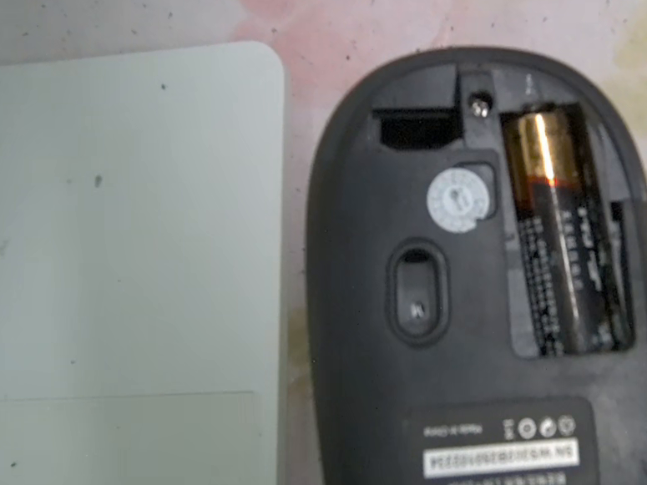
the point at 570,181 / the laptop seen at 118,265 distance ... 12.3 centimetres
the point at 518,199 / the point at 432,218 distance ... 1.3 centimetres
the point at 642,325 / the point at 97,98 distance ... 15.2 centimetres
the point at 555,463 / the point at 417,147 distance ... 4.8 centimetres
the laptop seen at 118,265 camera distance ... 16.6 centimetres
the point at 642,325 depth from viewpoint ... 7.4 centimetres
